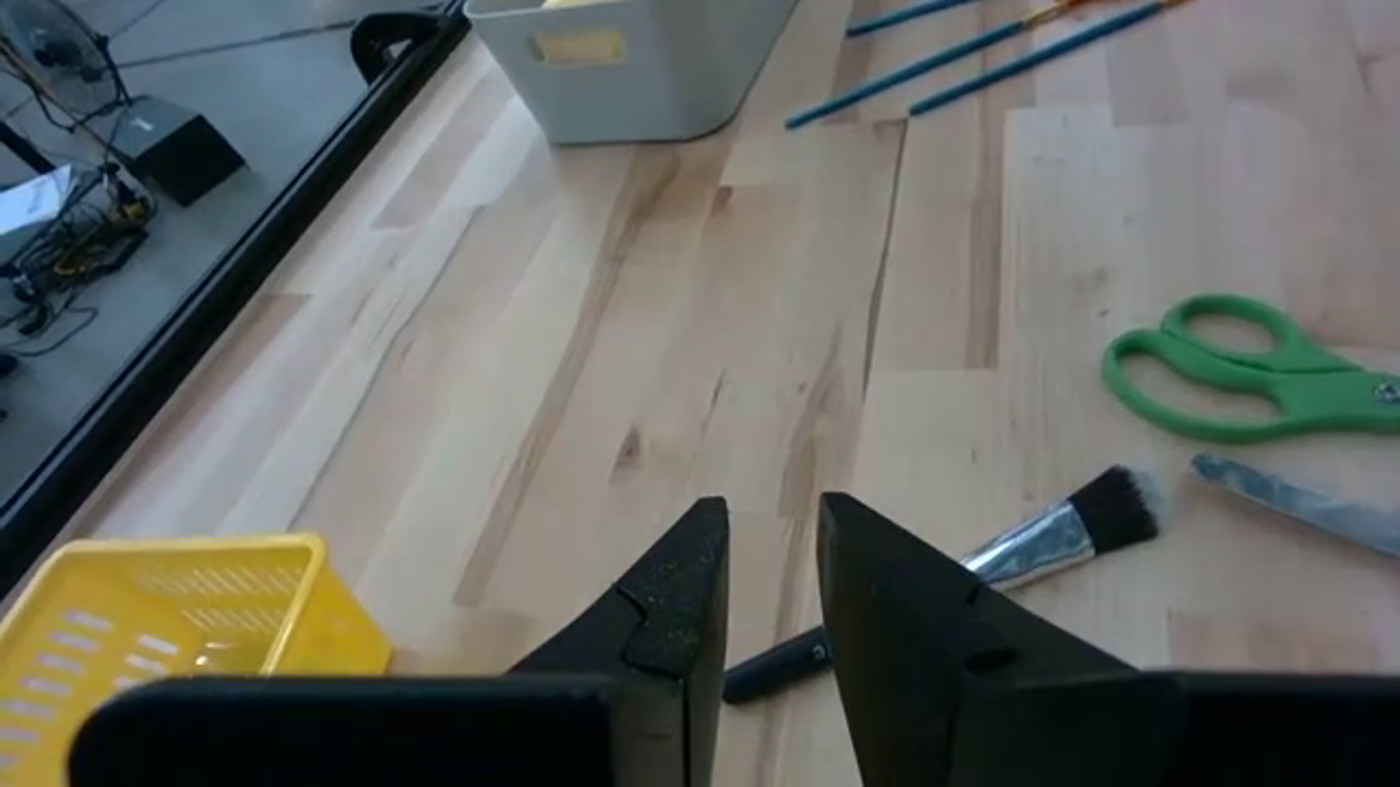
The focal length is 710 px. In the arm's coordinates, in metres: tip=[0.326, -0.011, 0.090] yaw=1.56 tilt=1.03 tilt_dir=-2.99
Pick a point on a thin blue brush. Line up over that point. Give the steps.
Thin blue brush: at (1037, 55)
Going straight down, the gripper lands at: (848, 709)
Offset right in the image ≈ 0.129 m
Offset up in the image ≈ 0.292 m
Image right, in the arm's axes = (cos(yaw), sin(yaw)) = (cos(1.56), sin(1.56)) = (0.011, 1.000)
Image up, in the arm's axes = (-sin(yaw), cos(yaw)) = (-1.000, 0.011)
Move = offset right * image right + offset up * image up = 0.129 * (0.011, 1.000) + 0.292 * (-1.000, 0.011) = (-0.291, 0.132) m
New position = tip + move = (0.326, -0.011) + (-0.291, 0.132) = (0.035, 0.121) m
Distance to move = sqrt((-0.291)^2 + 0.132^2) = 0.320 m
Already lined up (within 0.02 m)? 0.320 >= 0.02, so no
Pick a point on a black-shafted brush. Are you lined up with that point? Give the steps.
Black-shafted brush: at (1105, 517)
Going straight down, the gripper lands at: (848, 709)
Offset right in the image ≈ 0.079 m
Offset up in the image ≈ 0.045 m
Image right, in the arm's axes = (cos(yaw), sin(yaw)) = (cos(1.56), sin(1.56)) = (0.011, 1.000)
Image up, in the arm's axes = (-sin(yaw), cos(yaw)) = (-1.000, 0.011)
Move = offset right * image right + offset up * image up = 0.079 * (0.011, 1.000) + 0.045 * (-1.000, 0.011) = (-0.044, 0.079) m
New position = tip + move = (0.326, -0.011) + (-0.044, 0.079) = (0.282, 0.068) m
Distance to move = sqrt((-0.044)^2 + 0.079^2) = 0.090 m
Lined up (within 0.02 m)? 0.090 >= 0.02, so no
